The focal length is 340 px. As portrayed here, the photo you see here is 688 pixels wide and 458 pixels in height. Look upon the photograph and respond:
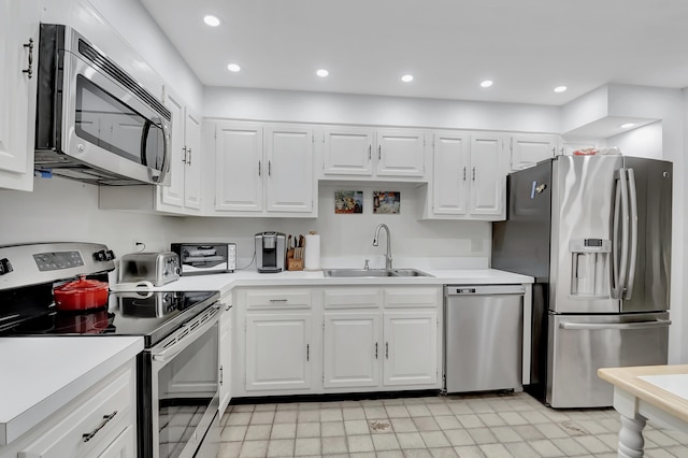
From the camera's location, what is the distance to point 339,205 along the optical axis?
3172 mm

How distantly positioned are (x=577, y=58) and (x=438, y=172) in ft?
4.05

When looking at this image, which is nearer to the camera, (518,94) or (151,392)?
(151,392)

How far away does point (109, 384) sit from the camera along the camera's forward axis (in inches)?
38.4

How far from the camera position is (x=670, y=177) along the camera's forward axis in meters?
2.54

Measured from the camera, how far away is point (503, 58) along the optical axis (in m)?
2.38

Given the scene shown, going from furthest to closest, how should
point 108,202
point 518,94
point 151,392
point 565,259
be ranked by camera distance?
point 518,94
point 565,259
point 108,202
point 151,392

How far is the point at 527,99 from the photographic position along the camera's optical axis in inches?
120

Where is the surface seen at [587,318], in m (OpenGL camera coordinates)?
(1.77, -0.65, -2.45)

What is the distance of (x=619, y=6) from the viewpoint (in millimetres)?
1830

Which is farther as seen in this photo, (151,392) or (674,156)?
(674,156)

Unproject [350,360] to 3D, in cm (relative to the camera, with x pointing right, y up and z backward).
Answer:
(5, -99, -252)

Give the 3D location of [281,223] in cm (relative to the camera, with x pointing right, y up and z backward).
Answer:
(-58, 5, -312)

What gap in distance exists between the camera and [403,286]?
2.57 meters

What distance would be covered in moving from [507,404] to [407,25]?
107 inches

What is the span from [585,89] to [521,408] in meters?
2.62

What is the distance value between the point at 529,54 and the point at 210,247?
2725 millimetres

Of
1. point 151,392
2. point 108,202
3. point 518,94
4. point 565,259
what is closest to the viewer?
point 151,392

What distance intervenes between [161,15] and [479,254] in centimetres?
314

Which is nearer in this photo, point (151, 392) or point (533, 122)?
point (151, 392)

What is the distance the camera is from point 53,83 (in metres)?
1.07

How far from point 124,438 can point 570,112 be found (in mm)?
3809

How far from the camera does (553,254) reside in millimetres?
2469
